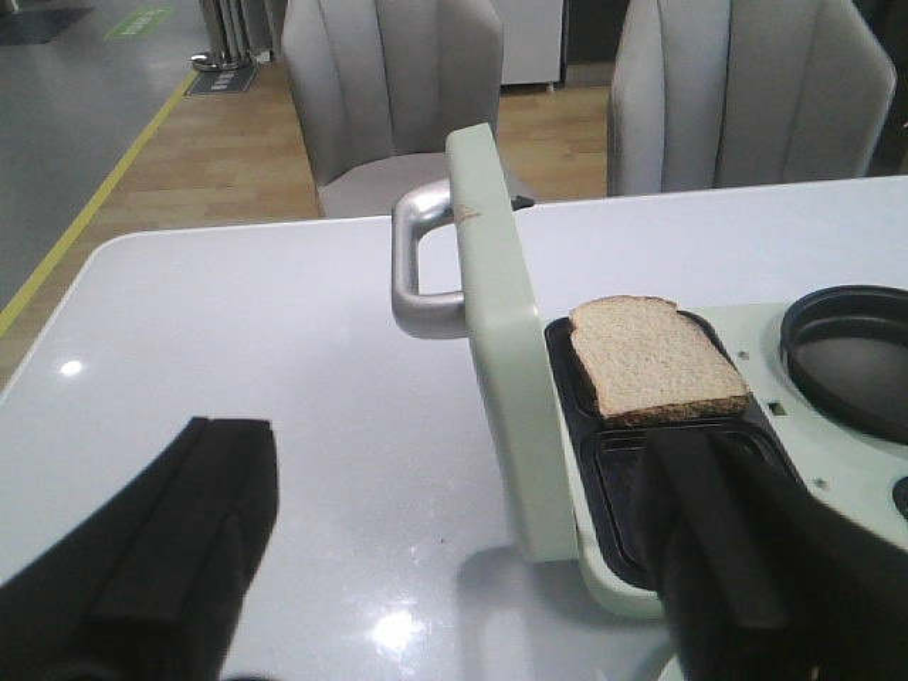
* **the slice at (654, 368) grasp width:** 0.102 m.
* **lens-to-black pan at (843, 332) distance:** 0.557 m.
